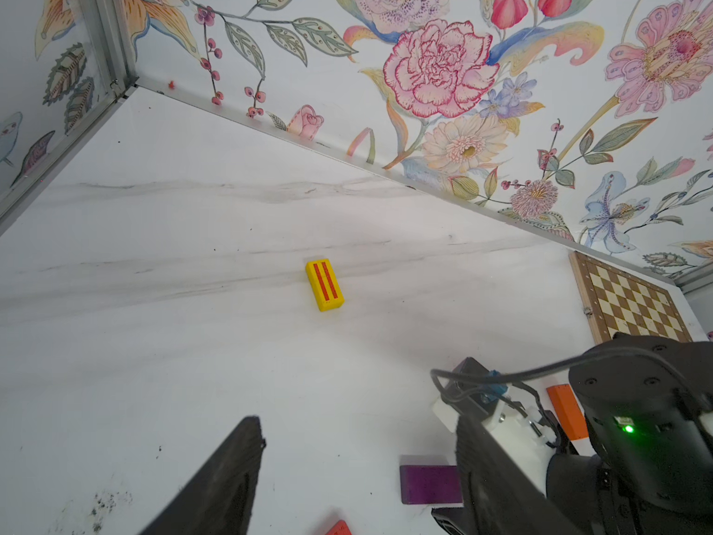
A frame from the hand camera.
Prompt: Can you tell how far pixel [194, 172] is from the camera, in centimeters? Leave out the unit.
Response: 39.9

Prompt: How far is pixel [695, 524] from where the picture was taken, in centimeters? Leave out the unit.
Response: 14.1

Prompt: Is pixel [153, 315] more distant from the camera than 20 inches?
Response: no

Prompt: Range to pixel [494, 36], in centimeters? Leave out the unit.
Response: 40.8

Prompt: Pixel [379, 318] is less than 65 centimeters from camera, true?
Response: yes

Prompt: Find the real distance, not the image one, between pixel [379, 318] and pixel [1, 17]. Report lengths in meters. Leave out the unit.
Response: 0.485

